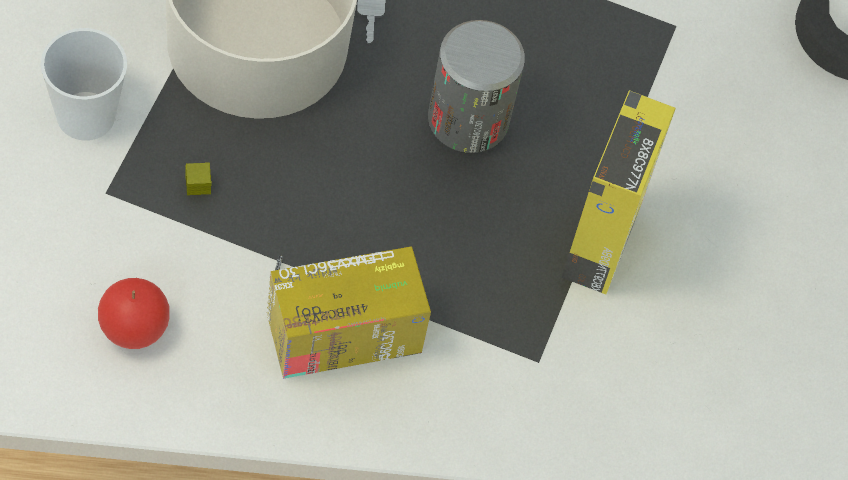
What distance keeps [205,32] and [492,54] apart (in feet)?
0.924

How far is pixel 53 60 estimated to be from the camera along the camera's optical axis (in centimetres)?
207.5

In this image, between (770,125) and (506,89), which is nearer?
(506,89)

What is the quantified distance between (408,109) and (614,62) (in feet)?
0.663

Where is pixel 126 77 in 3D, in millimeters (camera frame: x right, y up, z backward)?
(-268, 146, -2151)

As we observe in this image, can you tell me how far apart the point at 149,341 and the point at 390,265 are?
0.690 ft

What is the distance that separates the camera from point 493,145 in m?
2.145

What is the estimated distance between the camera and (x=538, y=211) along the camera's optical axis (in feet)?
6.970

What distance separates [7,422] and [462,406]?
1.246 ft

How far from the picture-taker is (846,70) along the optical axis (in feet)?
7.266

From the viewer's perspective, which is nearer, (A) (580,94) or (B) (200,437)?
(B) (200,437)

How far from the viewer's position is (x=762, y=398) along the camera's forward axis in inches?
80.91

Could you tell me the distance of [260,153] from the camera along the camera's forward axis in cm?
212.5

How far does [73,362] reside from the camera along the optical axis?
2005 millimetres

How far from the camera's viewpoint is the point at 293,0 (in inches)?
86.83

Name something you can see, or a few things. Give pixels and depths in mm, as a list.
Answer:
- block (198, 178): 2081 mm
- cup (84, 81): 2122 mm

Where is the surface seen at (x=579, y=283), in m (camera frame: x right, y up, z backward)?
(0.136, -0.038, -2.089)
